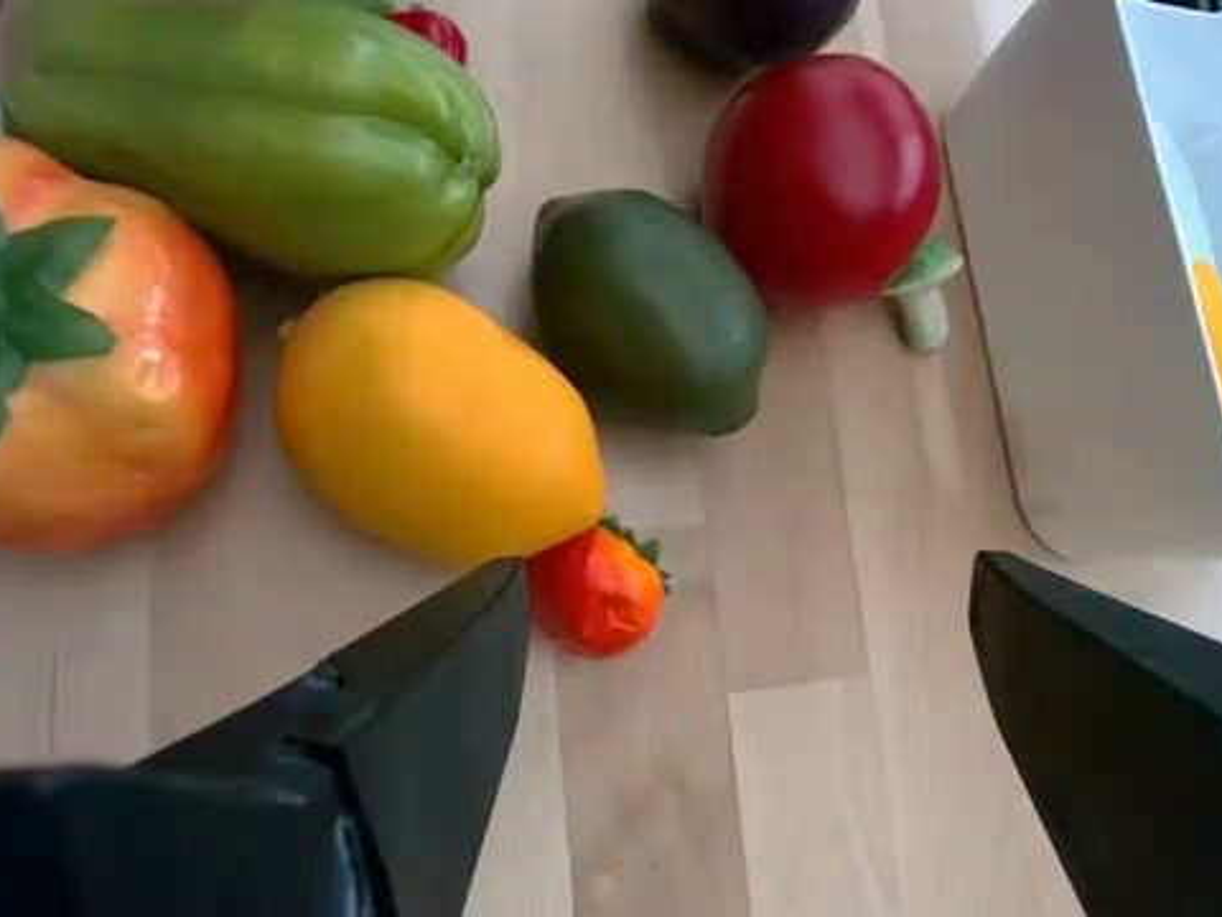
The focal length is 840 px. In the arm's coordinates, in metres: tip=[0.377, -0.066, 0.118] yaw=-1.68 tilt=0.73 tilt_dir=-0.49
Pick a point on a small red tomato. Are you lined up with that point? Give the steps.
Small red tomato: pixel (826, 161)
Going straight down, the gripper lands at: (577, 654)
Offset right in the picture ≈ 0.055 m
Offset up in the picture ≈ 0.127 m
Picture right, in the arm's axes = (cos(yaw), sin(yaw)) = (cos(-1.68), sin(-1.68)) = (-0.109, -0.994)
Picture up, in the arm's axes = (-sin(yaw), cos(yaw)) = (0.994, -0.109)
Move = offset right × picture right + offset up × picture up = 0.055 × (-0.109, -0.994) + 0.127 × (0.994, -0.109) = (0.120, -0.069) m
Goal = tip + move = (0.377, -0.066) + (0.120, -0.069) = (0.497, -0.135) m
Distance to move = √(0.120² + (-0.069)²) = 0.138 m
Lined up (within 0.02 m)? 0.138 ≥ 0.02, so no
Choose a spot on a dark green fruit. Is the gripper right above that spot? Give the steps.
Dark green fruit: pixel (655, 329)
Going straight down, the gripper lands at: (577, 654)
Offset right in the picture ≈ 0.012 m
Offset up in the picture ≈ 0.076 m
Picture right, in the arm's axes = (cos(yaw), sin(yaw)) = (cos(-1.68), sin(-1.68)) = (-0.109, -0.994)
Picture up, in the arm's axes = (-sin(yaw), cos(yaw)) = (0.994, -0.109)
Move = offset right × picture right + offset up × picture up = 0.012 × (-0.109, -0.994) + 0.076 × (0.994, -0.109) = (0.074, -0.020) m
Goal = tip + move = (0.377, -0.066) + (0.074, -0.020) = (0.451, -0.086) m
Distance to move = √(0.074² + (-0.020)²) = 0.077 m
Lined up (within 0.02 m)? 0.077 ≥ 0.02, so no
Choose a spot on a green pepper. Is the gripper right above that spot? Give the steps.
Green pepper: pixel (271, 110)
Going straight down, the gripper lands at: (577, 654)
Offset right in the picture ≈ -0.075 m
Offset up in the picture ≈ 0.096 m
Picture right, in the arm's axes = (cos(yaw), sin(yaw)) = (cos(-1.68), sin(-1.68)) = (-0.109, -0.994)
Picture up, in the arm's axes = (-sin(yaw), cos(yaw)) = (0.994, -0.109)
Move = offset right × picture right + offset up × picture up = -0.075 × (-0.109, -0.994) + 0.096 × (0.994, -0.109) = (0.104, 0.064) m
Goal = tip + move = (0.377, -0.066) + (0.104, 0.064) = (0.481, -0.002) m
Distance to move = √(0.104² + 0.064²) = 0.122 m
Lined up (within 0.02 m)? 0.122 ≥ 0.02, so no
